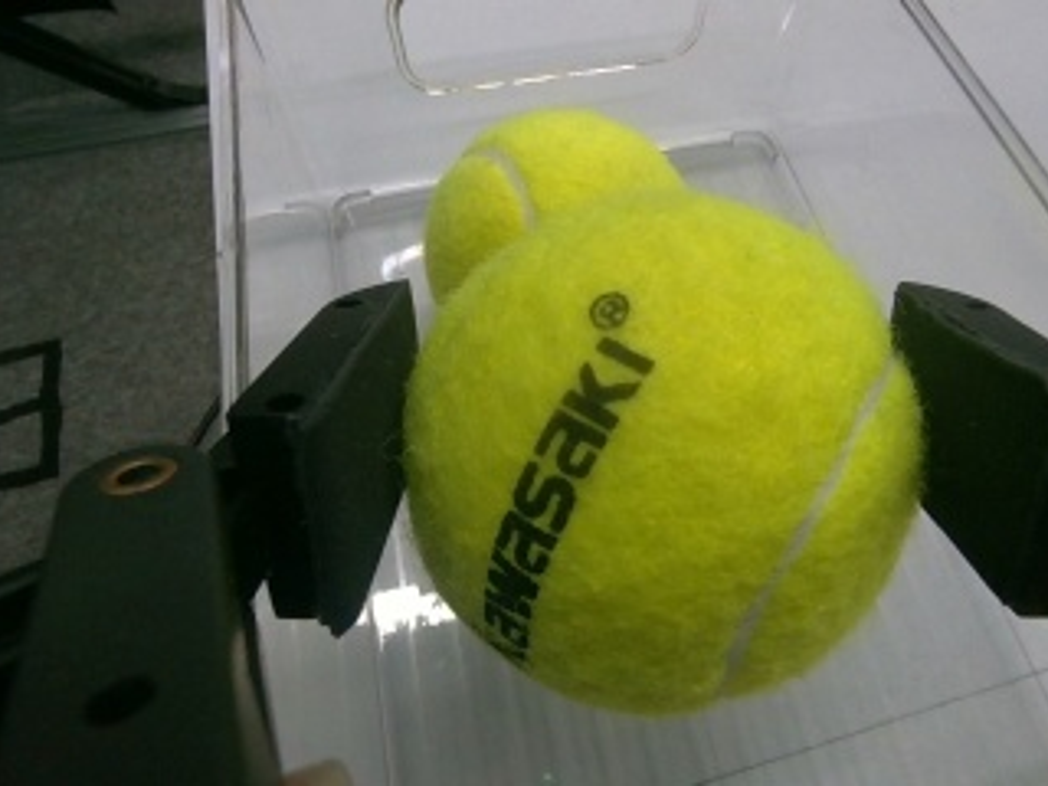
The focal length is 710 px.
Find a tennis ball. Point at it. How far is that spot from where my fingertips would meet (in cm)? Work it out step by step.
Where the fingertips would meet: at (636, 362), depth ≈ 10.8 cm
Tennis ball: at (659, 417), depth ≈ 6.1 cm
Ahead = object depth − fingertip depth = 6.1 − 10.8 = -4.7 cm
Right of the fingertips ≈ 0.0 cm
Down from the fingertips ≈ 0.7 cm
Total distance = √(ahead² + right² + down²) = √((-4.7)² + 0.0² + 0.7²) = 4.8 cm
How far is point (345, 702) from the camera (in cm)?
15.5
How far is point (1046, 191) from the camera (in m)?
0.243
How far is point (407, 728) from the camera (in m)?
0.154
